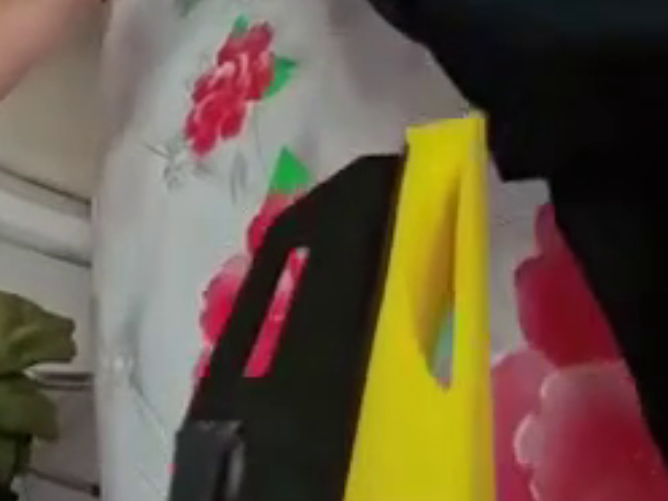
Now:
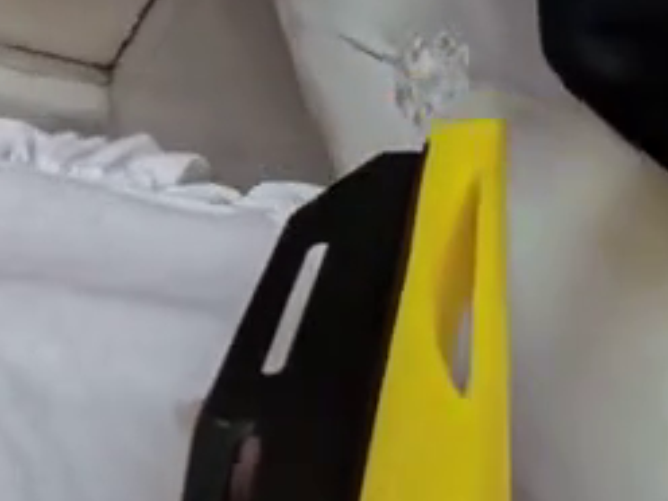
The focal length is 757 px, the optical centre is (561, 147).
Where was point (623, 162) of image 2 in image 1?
hidden
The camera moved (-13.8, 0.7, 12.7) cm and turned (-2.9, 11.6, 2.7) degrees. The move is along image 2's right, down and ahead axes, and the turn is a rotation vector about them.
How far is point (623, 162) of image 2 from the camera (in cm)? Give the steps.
In image 1: hidden, so can't triangulate
Depth: about 17.1 cm
